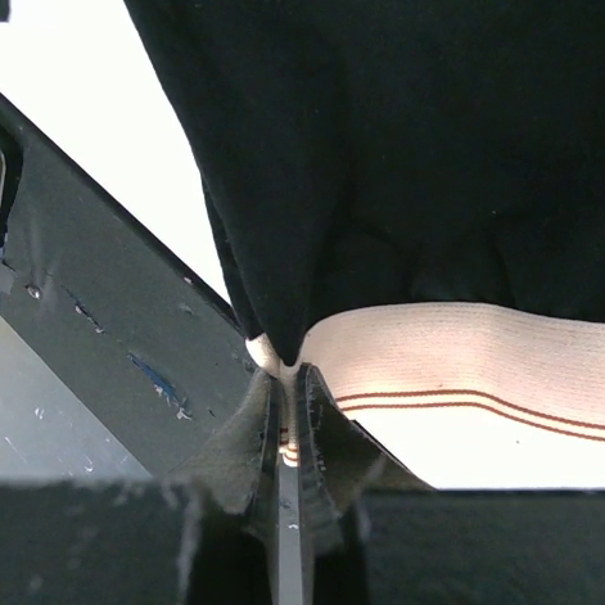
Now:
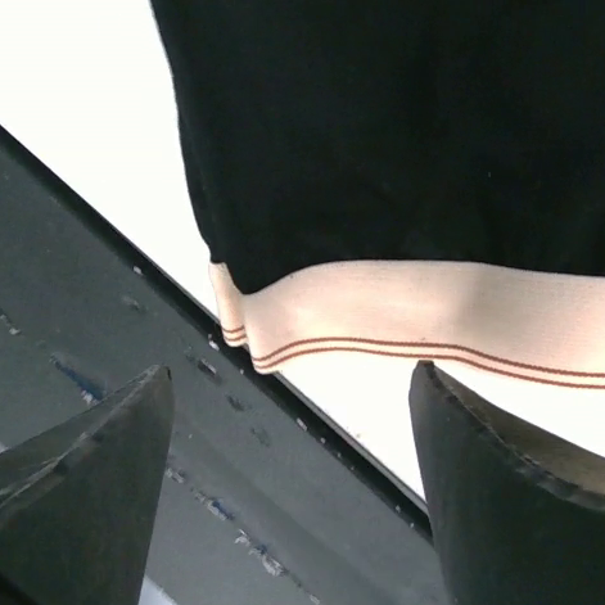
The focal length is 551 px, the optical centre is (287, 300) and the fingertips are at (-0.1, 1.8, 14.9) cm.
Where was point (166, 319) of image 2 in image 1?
[214, 324]
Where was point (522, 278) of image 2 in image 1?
[534, 323]
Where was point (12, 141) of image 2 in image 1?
[79, 169]
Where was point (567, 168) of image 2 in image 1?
[573, 209]
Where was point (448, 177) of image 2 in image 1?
[452, 219]
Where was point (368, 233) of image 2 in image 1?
[375, 277]
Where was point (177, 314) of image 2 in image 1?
[223, 319]
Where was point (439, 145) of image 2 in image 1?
[439, 186]
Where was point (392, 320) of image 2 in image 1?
[407, 368]
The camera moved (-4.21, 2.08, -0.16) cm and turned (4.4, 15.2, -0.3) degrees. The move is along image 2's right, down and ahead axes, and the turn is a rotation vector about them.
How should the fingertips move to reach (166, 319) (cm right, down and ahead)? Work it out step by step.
In image 1: (214, 324)
Lens distortion: small
With the camera's turn undone = (214, 324) rotated by (-4.4, -15.2, 0.3) degrees = (55, 369)
Parallax in x = 55 − 166 = -111 px
Pixels from centre = 55 − 287 = -232 px
Depth = (focal length × move right − pixels from centre × move ahead) / parallax = (551 × (-4.21) − (-232) × (-0.16)) / (-111) = (-2319.71 − 37.12) / (-111) = -2356.83 / (-111) = 21.2 cm
Right of the camera = (x − centre x) × depth / focal length = (166 − 287) × 21.2 / 551 = -4.7 cm
Down from the camera = (y − centre y) × depth / focal length = (319 − 300) × 21.2 / 551 = 0.7 cm
From the fingertips = (right, down, depth) − fingertips = (-4.7, 0.7, 21.2) − (-0.1, 1.8, 14.9) = (-4.6, -1.1, 6.3) cm
Between the fingers? no
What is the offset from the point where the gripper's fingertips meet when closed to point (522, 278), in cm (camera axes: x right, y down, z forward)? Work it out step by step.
In image 1: (534, 323)
Lens distortion: small
With the camera's turn undone = (534, 323) rotated by (-4.4, -15.2, 0.3) degrees = (374, 363)
Parallax in x = 374 − 522 = -148 px
Pixels from centre = 374 − 287 = 87 px
Depth = (focal length × move right − pixels from centre × move ahead) / parallax = (551 × (-4.21) − 87 × (-0.16)) / (-148) = (-2319.71 − (-13.92)) / (-148) = -2305.79 / (-148) = 15.6 cm
Right of the camera = (x − centre x) × depth / focal length = (522 − 287) × 15.6 / 551 = 6.7 cm
Down from the camera = (y − centre y) × depth / focal length = (278 − 300) × 15.6 / 551 = -0.6 cm
From the fingertips = (right, down, depth) − fingertips = (6.7, -0.6, 15.6) − (-0.1, 1.8, 14.9) = (6.8, -2.4, 0.7) cm
Between the fingers? no
